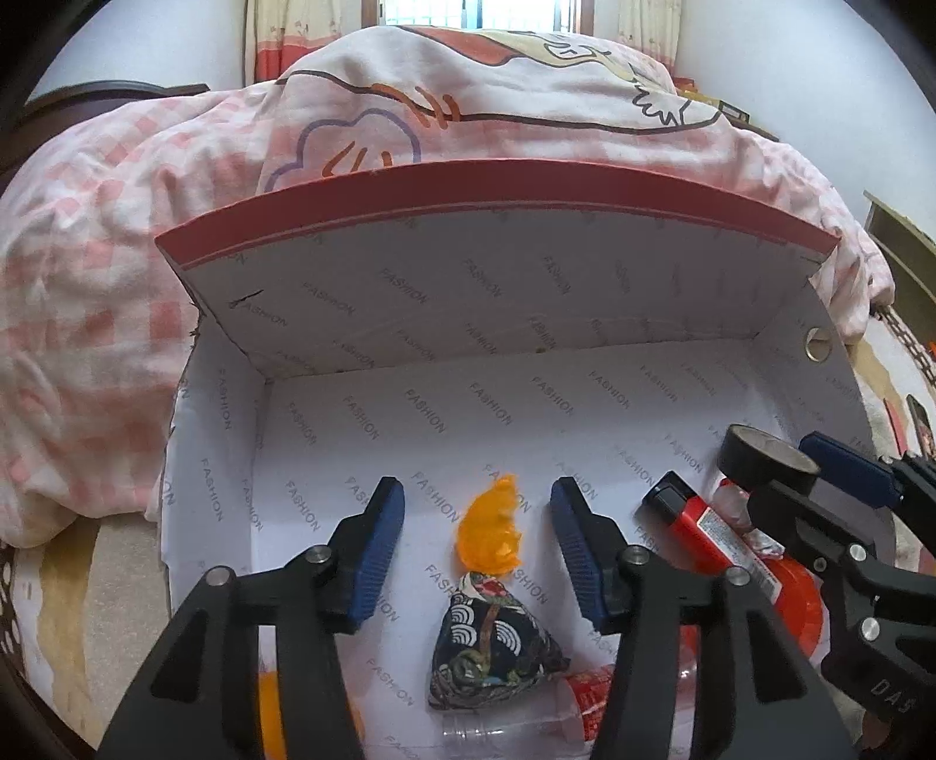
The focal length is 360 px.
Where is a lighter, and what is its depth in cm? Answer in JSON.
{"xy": [702, 527], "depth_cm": 10.4}
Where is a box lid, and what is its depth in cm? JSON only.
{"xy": [492, 193], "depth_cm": 8.5}
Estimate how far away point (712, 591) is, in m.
0.062
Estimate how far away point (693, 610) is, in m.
0.060
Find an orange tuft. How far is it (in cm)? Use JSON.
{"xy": [489, 532], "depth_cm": 10.7}
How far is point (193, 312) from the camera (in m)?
0.117
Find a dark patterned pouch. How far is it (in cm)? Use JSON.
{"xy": [492, 649], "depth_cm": 7.5}
